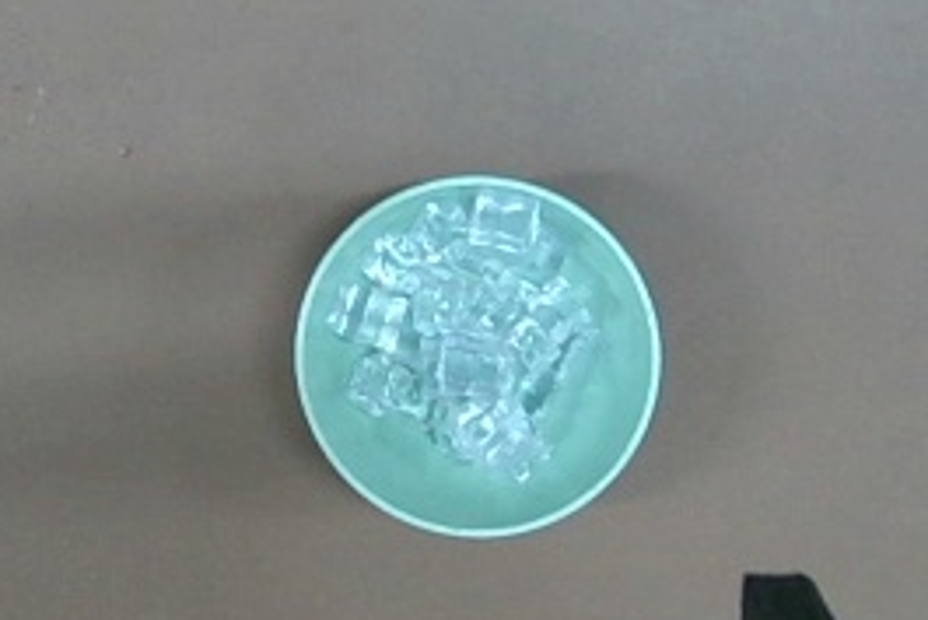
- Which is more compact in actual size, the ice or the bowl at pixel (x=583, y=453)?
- the ice
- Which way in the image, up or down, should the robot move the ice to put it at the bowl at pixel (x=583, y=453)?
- down
